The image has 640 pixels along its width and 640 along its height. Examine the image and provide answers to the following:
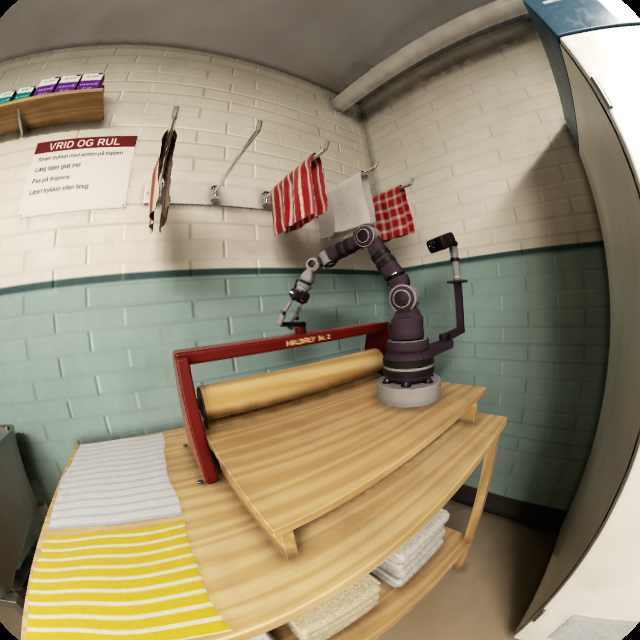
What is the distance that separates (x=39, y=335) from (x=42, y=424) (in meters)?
0.283

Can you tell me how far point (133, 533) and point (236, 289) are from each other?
778mm

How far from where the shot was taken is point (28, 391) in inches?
17.09

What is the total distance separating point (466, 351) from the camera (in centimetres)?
102.5

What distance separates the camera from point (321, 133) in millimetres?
1118

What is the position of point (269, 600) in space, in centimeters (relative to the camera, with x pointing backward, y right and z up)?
(-19.0, -6.2, -34.5)

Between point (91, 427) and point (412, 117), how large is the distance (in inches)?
74.71

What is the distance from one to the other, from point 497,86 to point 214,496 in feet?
5.586

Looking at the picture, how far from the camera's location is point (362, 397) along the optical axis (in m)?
0.682

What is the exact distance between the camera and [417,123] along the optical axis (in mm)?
1029

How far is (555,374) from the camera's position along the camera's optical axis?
2.302 ft

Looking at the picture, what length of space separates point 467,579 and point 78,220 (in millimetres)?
1864

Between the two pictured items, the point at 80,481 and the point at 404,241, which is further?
the point at 404,241

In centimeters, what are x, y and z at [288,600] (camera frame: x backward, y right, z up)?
(-19.2, -3.8, -34.3)

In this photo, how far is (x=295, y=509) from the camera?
273 millimetres

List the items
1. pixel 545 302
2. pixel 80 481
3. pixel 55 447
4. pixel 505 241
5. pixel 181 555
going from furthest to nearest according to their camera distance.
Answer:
pixel 505 241 → pixel 545 302 → pixel 55 447 → pixel 80 481 → pixel 181 555

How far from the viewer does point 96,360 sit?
597 millimetres

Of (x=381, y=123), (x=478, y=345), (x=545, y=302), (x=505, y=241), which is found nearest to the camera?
(x=545, y=302)

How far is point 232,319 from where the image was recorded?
34.48 inches

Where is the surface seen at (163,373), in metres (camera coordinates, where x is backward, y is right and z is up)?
(-0.729, -0.496, -0.170)

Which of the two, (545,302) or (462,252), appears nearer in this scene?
(545,302)

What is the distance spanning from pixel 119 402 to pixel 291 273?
30.56 inches
